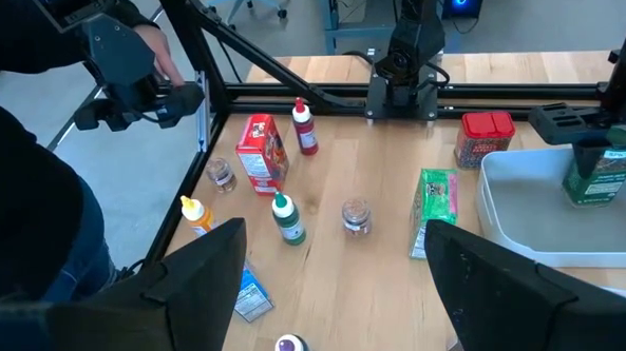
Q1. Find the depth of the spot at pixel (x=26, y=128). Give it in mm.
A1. about 2282mm

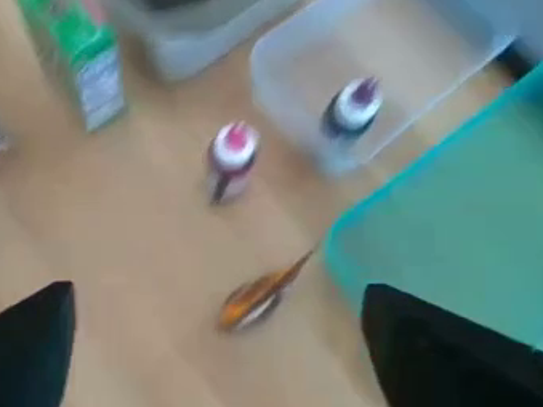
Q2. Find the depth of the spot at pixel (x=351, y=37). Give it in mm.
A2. about 509mm

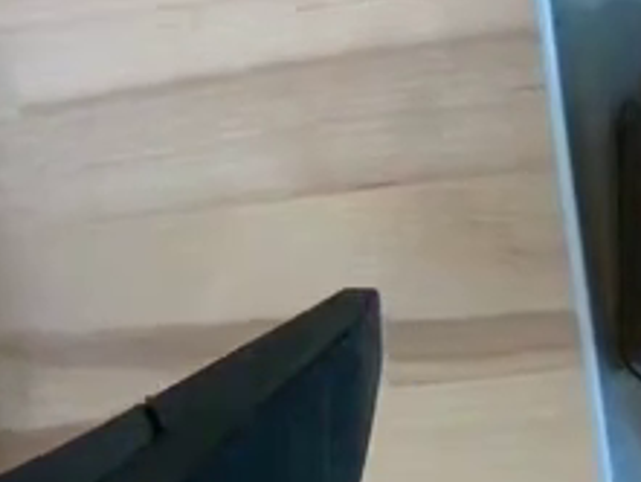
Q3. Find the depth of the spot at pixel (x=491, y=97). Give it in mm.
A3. about 209mm

